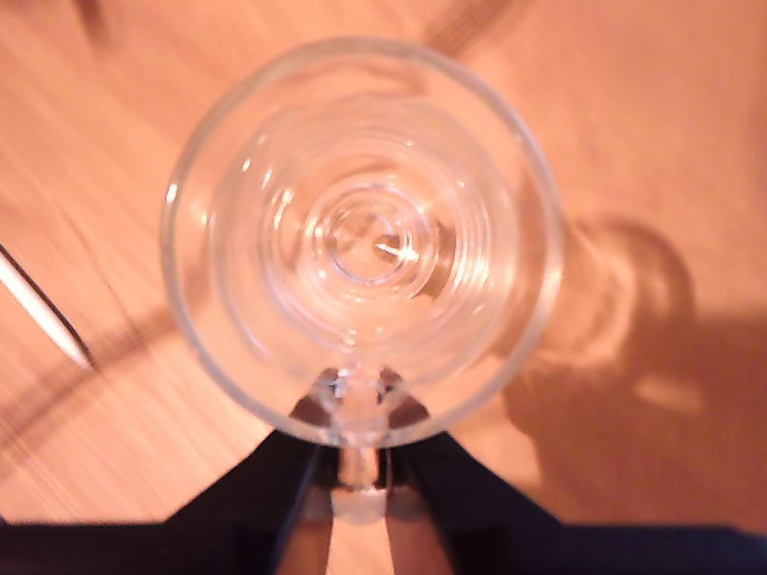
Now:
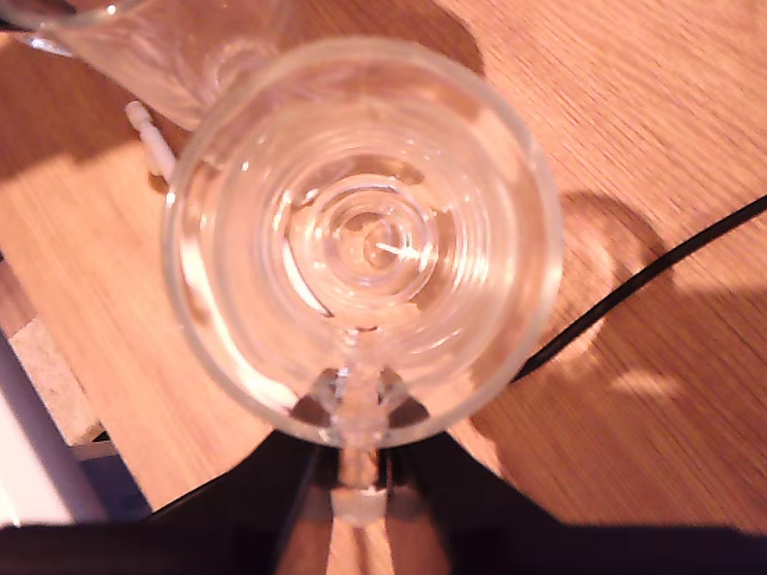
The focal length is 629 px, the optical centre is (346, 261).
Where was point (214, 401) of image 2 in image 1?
[4, 372]
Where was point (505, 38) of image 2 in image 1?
[179, 55]
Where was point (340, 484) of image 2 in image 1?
moved
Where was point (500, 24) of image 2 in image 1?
[174, 47]
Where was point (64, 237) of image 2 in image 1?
out of view
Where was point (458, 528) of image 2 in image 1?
on the gripper
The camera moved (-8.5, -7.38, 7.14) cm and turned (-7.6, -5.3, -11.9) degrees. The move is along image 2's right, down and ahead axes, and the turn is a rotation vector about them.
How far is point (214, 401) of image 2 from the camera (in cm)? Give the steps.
Match in image 1: (4, 372)
Lens distortion: small
With the camera's turn undone = (4, 372) rotated by (7.6, 5.3, 11.9) degrees = (72, 222)
Parallax in y = 222 - 401 = -179 px
Pixels from centre = 222 - 261 = -39 px
Depth = (focal length · move down - pixels from centre · move ahead) / parallax = (629 · (-7.38) - (-39) · 7.14) / (-179) = (-4642.02 - (-278.46)) / (-179) = -4363.56 / (-179) = 24.4 cm
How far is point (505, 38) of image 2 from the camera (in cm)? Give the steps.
Match in image 1: (179, 55)
Lens distortion: small
With the camera's turn undone = (179, 55) rotated by (7.6, 5.3, 11.9) degrees = (288, -63)
Parallax in x = 288 - 505 = -217 px
Pixels from centre = 288 - 346 = -58 px
Depth = (focal length · move right - pixels from centre · move ahead) / parallax = (629 · (-8.5) - (-58) · 7.14) / (-217) = (-5346.5 - (-414.12)) / (-217) = -4932.38 / (-217) = 22.7 cm
